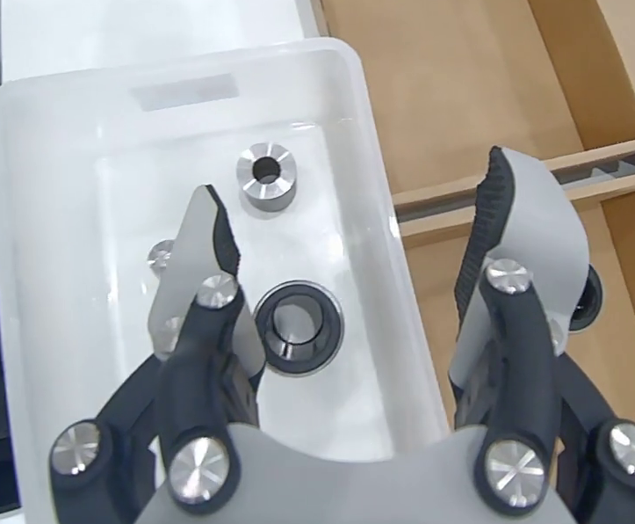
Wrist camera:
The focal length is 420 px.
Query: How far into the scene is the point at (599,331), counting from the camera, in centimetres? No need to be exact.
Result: 32 cm
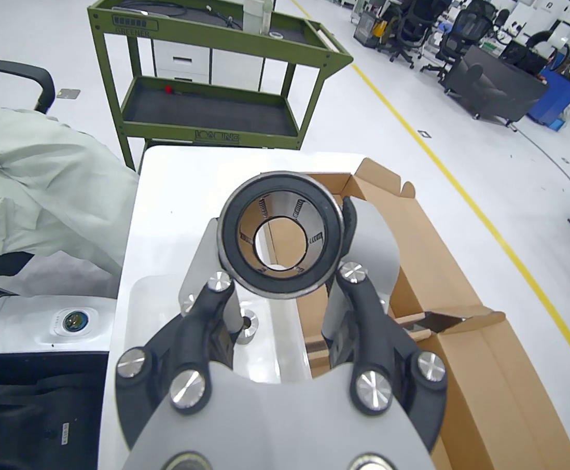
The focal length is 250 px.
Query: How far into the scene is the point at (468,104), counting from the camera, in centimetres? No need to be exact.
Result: 329 cm
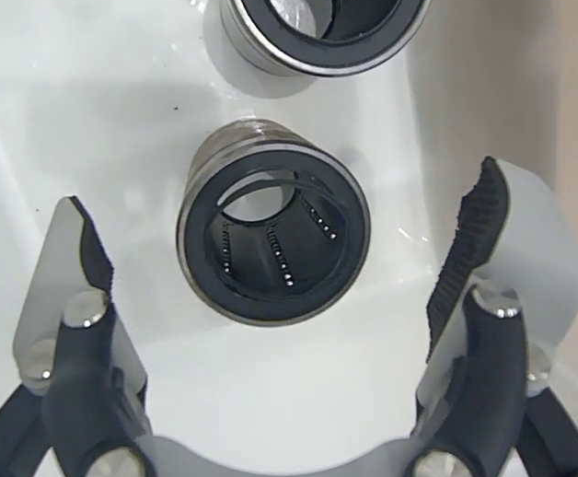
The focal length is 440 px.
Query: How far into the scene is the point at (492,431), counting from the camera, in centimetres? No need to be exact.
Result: 7 cm
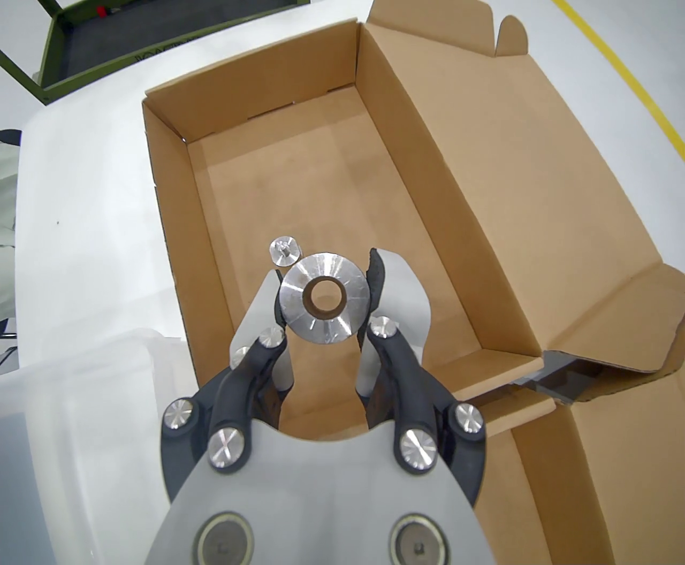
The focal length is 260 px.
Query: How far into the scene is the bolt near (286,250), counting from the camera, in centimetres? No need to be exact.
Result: 20 cm
